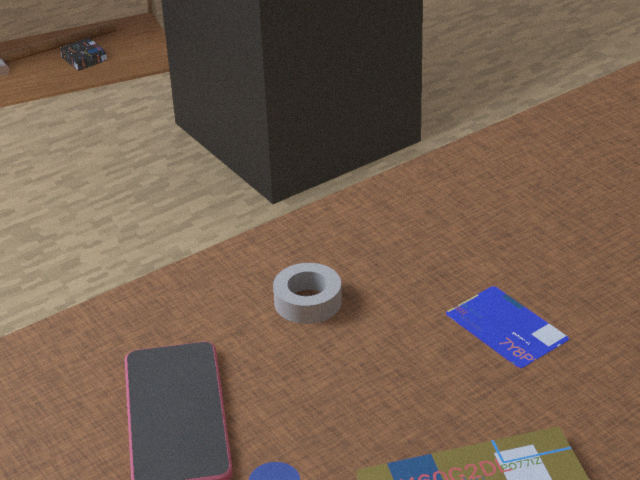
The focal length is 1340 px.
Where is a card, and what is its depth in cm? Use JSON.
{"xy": [507, 326], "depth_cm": 105.9}
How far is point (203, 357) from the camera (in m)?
1.031
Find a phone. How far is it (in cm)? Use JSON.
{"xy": [176, 414], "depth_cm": 98.2}
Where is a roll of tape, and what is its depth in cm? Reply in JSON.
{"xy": [307, 304], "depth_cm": 106.1}
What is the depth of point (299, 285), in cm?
110.1
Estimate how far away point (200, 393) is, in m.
0.999
